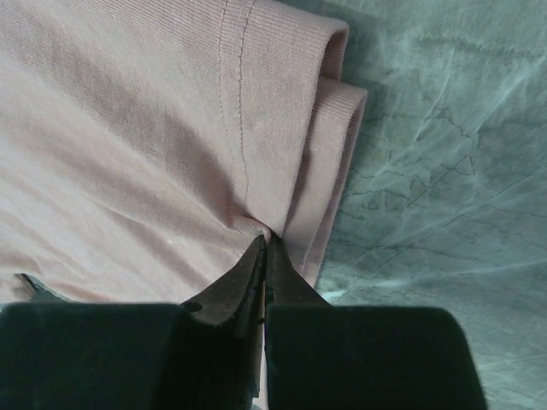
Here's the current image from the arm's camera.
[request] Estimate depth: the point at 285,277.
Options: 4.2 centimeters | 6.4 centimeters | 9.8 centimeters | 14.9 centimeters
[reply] 9.8 centimeters
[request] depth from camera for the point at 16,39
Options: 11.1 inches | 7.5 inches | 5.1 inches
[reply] 5.1 inches
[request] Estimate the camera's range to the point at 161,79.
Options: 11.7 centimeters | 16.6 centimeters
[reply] 11.7 centimeters
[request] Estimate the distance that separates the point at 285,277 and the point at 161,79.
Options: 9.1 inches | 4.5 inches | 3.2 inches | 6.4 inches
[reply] 3.2 inches
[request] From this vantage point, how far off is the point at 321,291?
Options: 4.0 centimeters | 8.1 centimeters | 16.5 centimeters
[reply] 16.5 centimeters
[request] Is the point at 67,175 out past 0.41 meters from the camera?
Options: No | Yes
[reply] No
